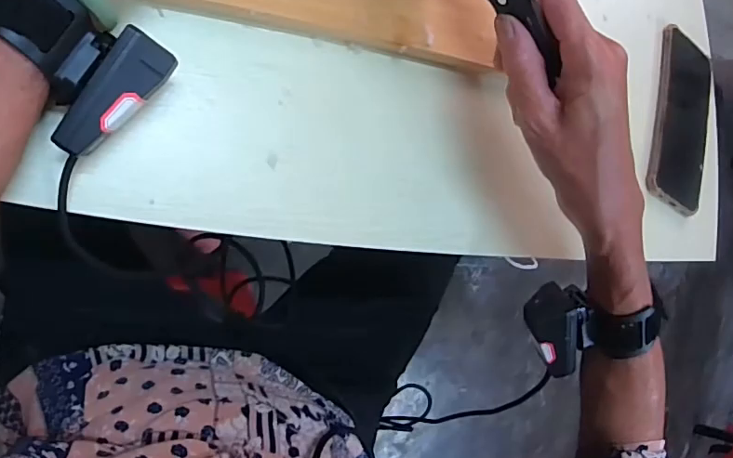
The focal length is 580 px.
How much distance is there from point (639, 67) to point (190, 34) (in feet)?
1.26

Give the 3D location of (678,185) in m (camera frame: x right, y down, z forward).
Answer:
(0.336, -0.029, 0.547)

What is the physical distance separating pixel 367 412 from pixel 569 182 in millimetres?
311

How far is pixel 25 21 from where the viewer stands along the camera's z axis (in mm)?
204

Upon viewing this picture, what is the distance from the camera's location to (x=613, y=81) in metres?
0.28

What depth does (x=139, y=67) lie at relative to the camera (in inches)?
9.91

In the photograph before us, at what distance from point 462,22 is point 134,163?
22.3 centimetres

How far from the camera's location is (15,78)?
0.21 metres

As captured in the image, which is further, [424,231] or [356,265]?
[356,265]

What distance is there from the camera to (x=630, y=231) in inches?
12.57

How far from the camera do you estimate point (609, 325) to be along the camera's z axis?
1.151 feet

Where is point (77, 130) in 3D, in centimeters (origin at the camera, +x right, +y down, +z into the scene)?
(-13.5, -4.4, 24.3)

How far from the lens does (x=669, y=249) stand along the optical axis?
47.1cm

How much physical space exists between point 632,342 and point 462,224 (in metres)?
0.14

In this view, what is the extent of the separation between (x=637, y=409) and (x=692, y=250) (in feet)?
0.65

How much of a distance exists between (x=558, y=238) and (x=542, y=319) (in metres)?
0.08

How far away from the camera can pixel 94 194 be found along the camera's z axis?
279mm

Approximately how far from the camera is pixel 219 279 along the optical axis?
53.1 centimetres

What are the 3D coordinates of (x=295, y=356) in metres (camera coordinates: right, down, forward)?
(-0.060, 0.116, 0.505)
